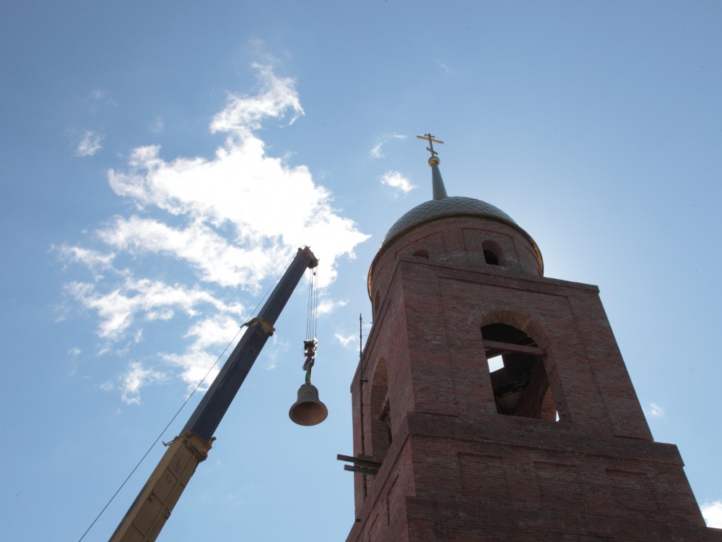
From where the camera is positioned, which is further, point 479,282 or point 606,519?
point 479,282

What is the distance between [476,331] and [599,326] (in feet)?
8.81

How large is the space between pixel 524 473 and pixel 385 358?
4.06 m

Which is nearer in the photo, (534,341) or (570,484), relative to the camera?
(570,484)

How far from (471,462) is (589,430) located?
235cm

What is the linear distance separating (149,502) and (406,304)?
5.35 meters

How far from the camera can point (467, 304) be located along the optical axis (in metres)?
12.9

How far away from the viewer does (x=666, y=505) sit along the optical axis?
10.5 metres

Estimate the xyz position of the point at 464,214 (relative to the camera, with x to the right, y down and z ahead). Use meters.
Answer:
(2.39, -1.31, 16.11)

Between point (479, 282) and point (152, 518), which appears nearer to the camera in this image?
point (152, 518)

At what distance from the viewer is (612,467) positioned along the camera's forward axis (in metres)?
10.7

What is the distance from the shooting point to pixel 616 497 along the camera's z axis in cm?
1027

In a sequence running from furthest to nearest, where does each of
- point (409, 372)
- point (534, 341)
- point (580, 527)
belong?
1. point (534, 341)
2. point (409, 372)
3. point (580, 527)

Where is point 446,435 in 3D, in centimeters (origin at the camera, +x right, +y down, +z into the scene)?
(126, 241, 1025)

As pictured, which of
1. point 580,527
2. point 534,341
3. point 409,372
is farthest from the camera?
point 534,341

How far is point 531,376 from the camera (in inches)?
567

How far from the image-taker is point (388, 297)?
13738mm

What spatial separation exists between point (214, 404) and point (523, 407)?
628 centimetres

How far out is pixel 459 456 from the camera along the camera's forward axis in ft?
33.2

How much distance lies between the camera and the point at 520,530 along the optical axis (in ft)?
30.2

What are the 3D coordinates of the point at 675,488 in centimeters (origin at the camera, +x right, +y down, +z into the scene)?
(482, 334, 1071)

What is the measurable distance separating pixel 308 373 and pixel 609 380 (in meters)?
5.72

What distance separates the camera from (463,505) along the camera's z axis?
9.32 meters
